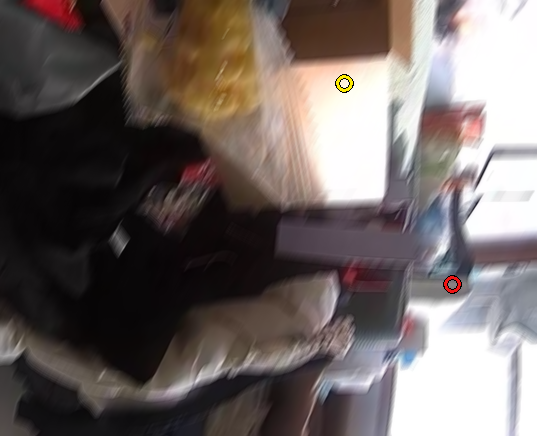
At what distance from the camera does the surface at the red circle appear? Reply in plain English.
Looking through the camera, the surface at the red circle is about 47.4 inches away.

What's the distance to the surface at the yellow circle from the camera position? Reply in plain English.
Measured from the camera, the surface at the yellow circle is 16.1 inches away.

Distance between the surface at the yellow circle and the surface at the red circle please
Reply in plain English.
distance from the surface at the yellow circle to the surface at the red circle is roughly 39.3 inches

